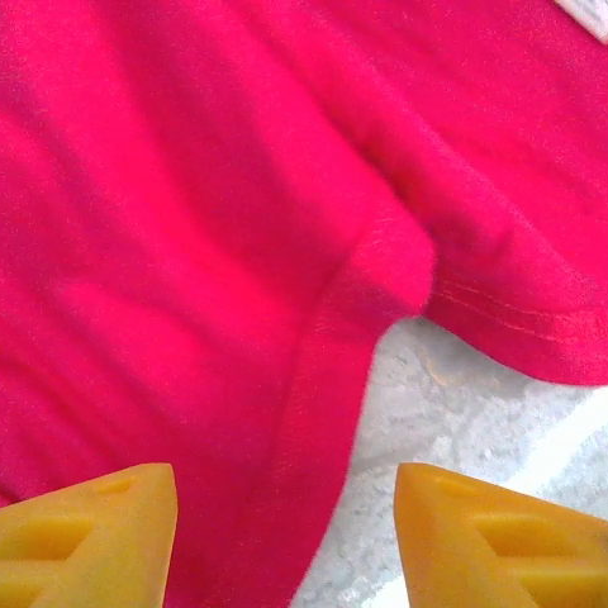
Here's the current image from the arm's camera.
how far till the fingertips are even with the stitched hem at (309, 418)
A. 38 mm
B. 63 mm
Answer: B
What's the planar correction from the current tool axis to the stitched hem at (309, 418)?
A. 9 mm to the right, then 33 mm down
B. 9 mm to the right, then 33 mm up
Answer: A
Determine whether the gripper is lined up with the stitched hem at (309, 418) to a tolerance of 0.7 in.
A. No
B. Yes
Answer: A
